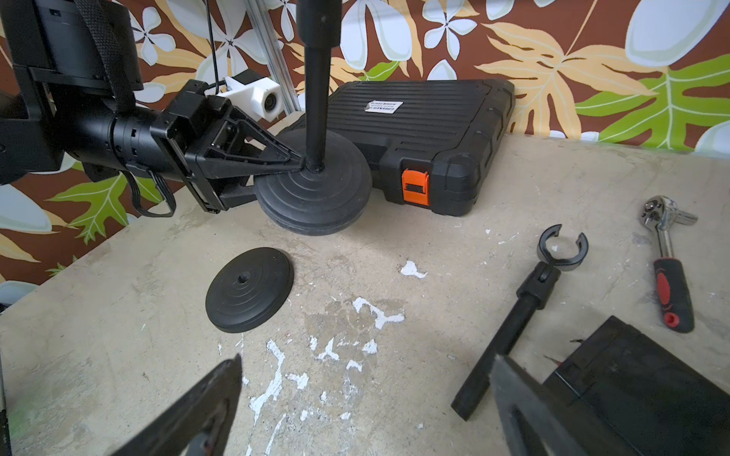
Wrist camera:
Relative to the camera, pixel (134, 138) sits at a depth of 8.3 inches.
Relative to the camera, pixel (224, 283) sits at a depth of 13.1 inches.
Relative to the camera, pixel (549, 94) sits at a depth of 16.9 inches.
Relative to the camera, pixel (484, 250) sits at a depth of 12.2 inches.
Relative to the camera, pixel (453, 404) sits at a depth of 8.2 inches.
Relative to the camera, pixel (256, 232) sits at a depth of 16.6 inches.
